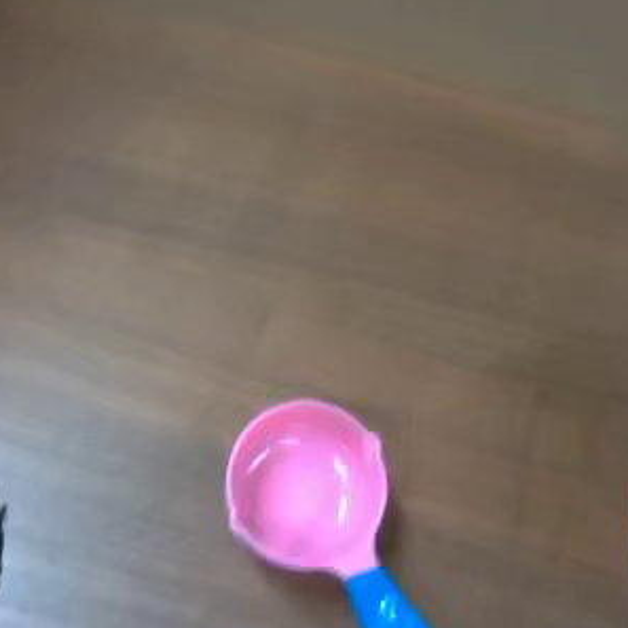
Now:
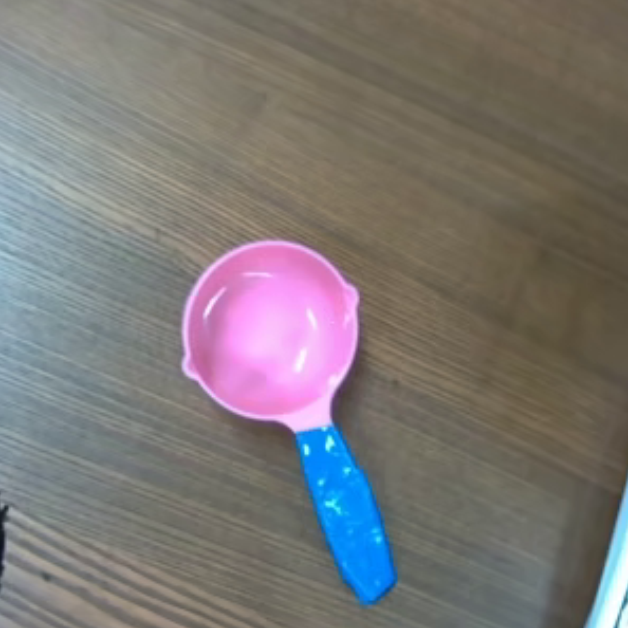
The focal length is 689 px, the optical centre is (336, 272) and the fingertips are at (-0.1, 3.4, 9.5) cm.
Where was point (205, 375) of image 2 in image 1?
[252, 532]
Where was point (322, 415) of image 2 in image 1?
[368, 557]
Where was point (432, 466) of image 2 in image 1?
[489, 610]
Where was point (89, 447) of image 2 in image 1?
out of view
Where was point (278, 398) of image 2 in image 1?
[323, 553]
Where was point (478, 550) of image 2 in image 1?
out of view
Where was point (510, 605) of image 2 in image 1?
out of view
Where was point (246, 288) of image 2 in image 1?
[279, 457]
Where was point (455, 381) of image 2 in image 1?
[492, 524]
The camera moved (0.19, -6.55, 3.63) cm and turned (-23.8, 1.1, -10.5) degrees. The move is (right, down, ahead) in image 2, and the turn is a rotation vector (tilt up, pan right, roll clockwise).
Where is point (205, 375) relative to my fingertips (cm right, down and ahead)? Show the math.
In image 1: (252, 532)
Lens distortion: small
With the camera's turn undone = (252, 532) rotated by (23.8, -1.1, 10.5) degrees = (226, 217)
Disparity in y = 217 - 375 = -158 px
Pixels from centre = 217 - 272 = -55 px
Depth = (focal length * move down - pixels from centre * move ahead) / disparity = (689 * (-6.55) - (-55) * 3.63) / (-158) = (-4512.95 - (-199.65)) / (-158) = -4313.3 / (-158) = 27.3 cm
Right of the camera = (x - centre x) * depth / focal length = (205 - 336) * 27.3 / 689 = -5.2 cm
Down from the camera = (y - centre y) * depth / focal length = (375 - 272) * 27.3 / 689 = 4.1 cm
Offset = (right, down, depth) - fingertips = (-5.2, 4.1, 27.3) - (-0.1, 3.4, 9.5) = (-5.1, 0.7, 17.8) cm
If I closed now, would that point be between the fingertips? no
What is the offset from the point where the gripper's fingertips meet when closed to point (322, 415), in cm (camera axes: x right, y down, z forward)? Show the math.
In image 1: (368, 557)
Lens distortion: small
With the camera's turn undone = (368, 557) rotated by (23.8, -1.1, 10.5) degrees = (329, 257)
Disparity in y = 257 - 415 = -158 px
Pixels from centre = 257 - 272 = -15 px
Depth = (focal length * move down - pixels from centre * move ahead) / disparity = (689 * (-6.55) - (-15) * 3.63) / (-158) = (-4512.95 - (-54.45)) / (-158) = -4458.5 / (-158) = 28.2 cm
Right of the camera = (x - centre x) * depth / focal length = (322 - 336) * 28.2 / 689 = -0.6 cm
Down from the camera = (y - centre y) * depth / focal length = (415 - 272) * 28.2 / 689 = 5.9 cm
Offset = (right, down, depth) - fingertips = (-0.6, 5.9, 28.2) - (-0.1, 3.4, 9.5) = (-0.5, 2.5, 18.7) cm
If I closed now, would that point be between the fingertips? no
